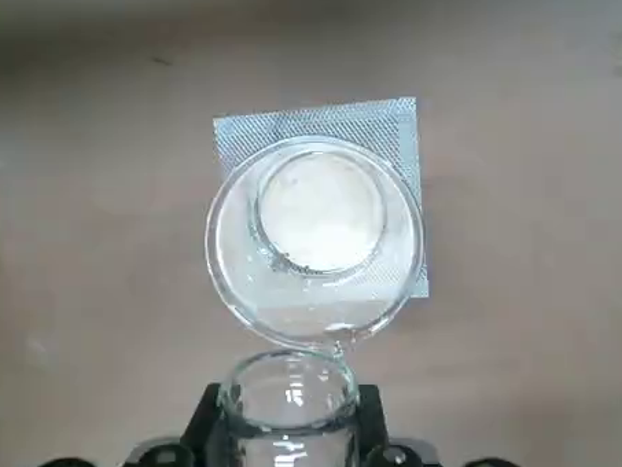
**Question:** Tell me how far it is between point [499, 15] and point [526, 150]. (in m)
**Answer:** Approximately 0.117 metres

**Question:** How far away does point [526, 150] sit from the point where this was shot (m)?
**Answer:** Approximately 0.458 metres

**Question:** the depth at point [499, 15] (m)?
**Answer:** Approximately 0.440 metres

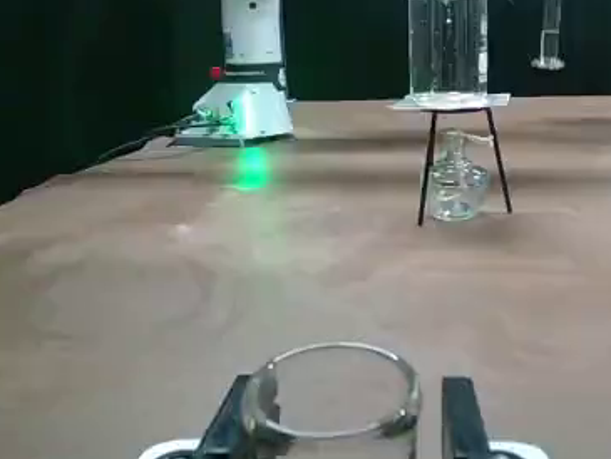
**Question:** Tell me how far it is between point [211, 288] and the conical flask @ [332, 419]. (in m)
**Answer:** Approximately 0.439 metres

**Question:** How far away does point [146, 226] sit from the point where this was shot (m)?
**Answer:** Approximately 0.778 metres

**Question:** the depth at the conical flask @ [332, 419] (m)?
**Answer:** Approximately 0.146 metres

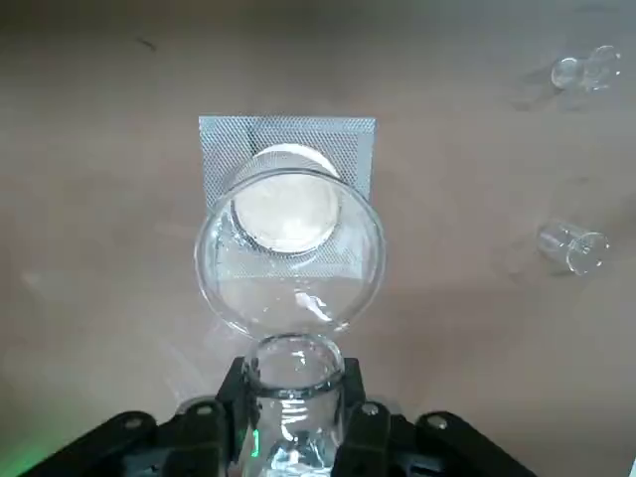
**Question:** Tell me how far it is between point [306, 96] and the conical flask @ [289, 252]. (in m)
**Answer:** Approximately 0.181 metres

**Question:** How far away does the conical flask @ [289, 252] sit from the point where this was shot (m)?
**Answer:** Approximately 0.305 metres

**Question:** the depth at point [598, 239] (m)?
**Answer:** Approximately 0.491 metres

